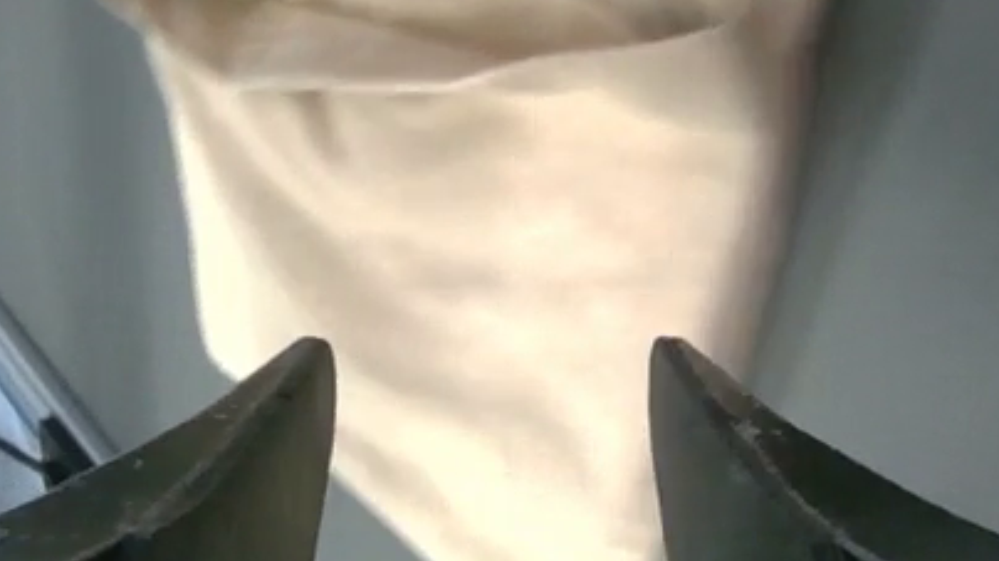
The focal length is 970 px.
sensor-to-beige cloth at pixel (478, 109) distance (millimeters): 225
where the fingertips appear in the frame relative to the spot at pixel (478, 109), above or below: below
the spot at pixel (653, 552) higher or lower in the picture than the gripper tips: lower
